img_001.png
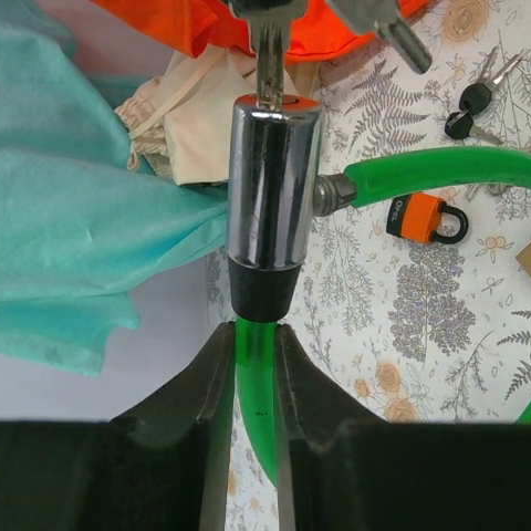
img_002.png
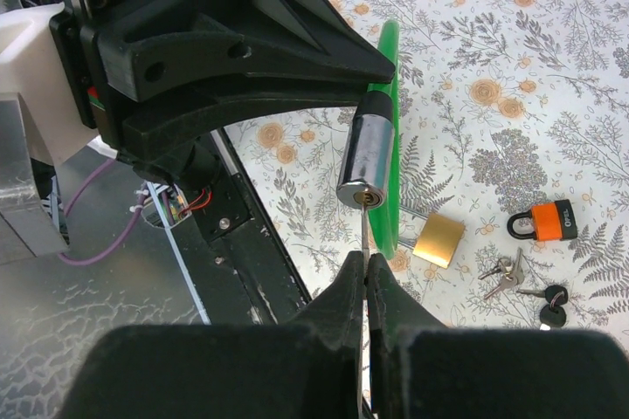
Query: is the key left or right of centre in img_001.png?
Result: right
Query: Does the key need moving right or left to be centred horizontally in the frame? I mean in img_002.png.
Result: left
